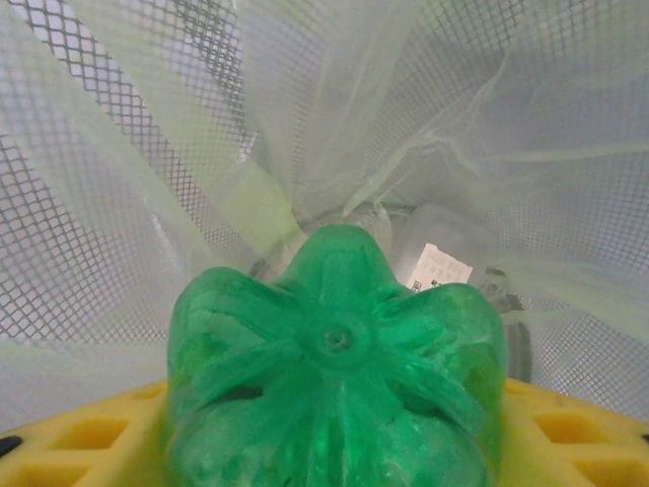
Which has more distance from the camera: the green bottle at (x=335, y=386) or the bag-lined bin at (x=304, y=122)?
bag-lined bin
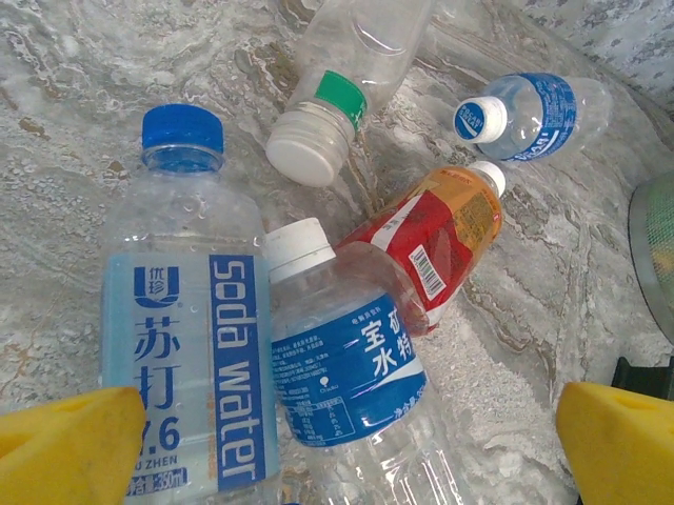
Which has more distance from the camera: pixel (x=565, y=478) or the white-capped bottle at (x=348, y=368)?
pixel (x=565, y=478)
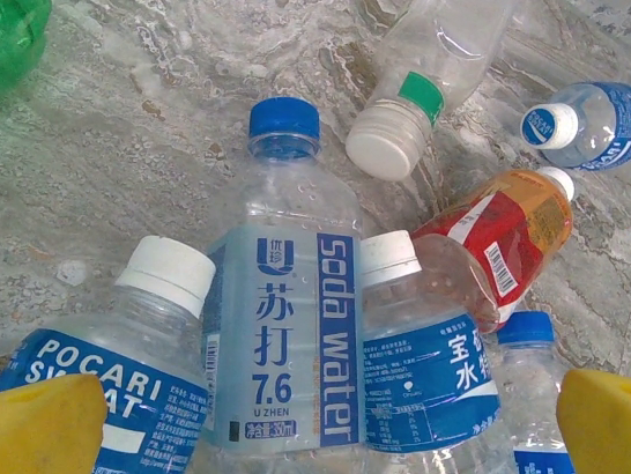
Which has more distance from the camera: the clustered plastic bottles at (x=282, y=331) or pixel (x=546, y=67)?
pixel (x=546, y=67)
